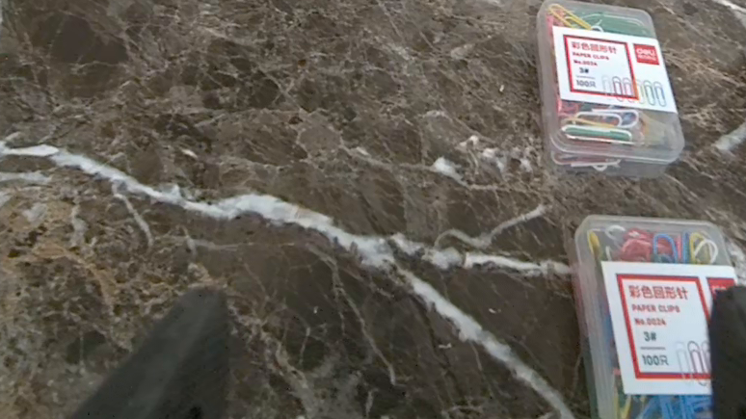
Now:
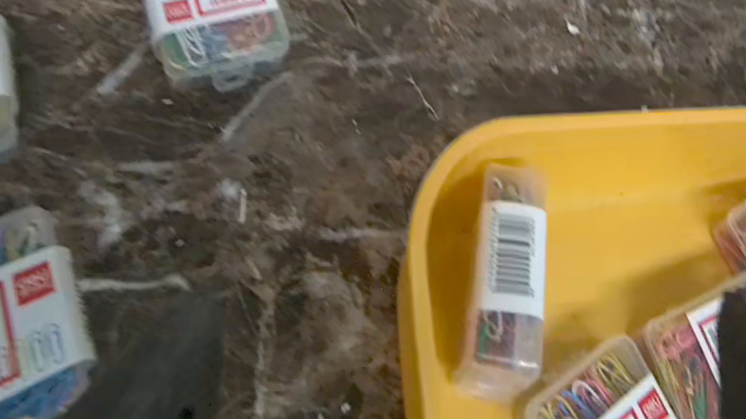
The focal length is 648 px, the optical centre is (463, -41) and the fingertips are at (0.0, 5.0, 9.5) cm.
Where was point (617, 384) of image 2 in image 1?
out of view
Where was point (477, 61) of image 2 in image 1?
out of view
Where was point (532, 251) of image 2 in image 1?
out of view
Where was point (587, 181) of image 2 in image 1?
out of view
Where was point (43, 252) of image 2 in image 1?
[725, 269]
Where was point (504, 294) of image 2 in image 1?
out of view
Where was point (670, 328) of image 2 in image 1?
out of view
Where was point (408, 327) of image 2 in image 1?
out of view
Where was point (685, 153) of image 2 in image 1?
out of view
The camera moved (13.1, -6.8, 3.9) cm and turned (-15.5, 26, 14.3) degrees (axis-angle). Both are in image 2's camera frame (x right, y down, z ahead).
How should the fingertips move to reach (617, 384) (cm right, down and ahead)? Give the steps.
Match in image 1: out of view, so can't triangulate
Estimated depth ≈ 24.4 cm
Right of the camera ≈ 5.8 cm
Down from the camera ≈ 15.0 cm
Offset = (right, down, depth) − fingertips = (5.8, 15.0, 24.4) − (0.0, 5.0, 9.5) = (5.8, 10.0, 14.9) cm
Between the fingers? no
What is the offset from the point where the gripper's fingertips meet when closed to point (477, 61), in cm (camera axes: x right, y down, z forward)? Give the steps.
Match in image 1: out of view, so can't triangulate
Estimated depth ≈ 34.0 cm
Right of the camera ≈ 0.7 cm
Down from the camera ≈ 5.0 cm
Offset = (right, down, depth) − fingertips = (0.7, 5.0, 34.0) − (0.0, 5.0, 9.5) = (0.7, 0.0, 24.5) cm
Between the fingers? no
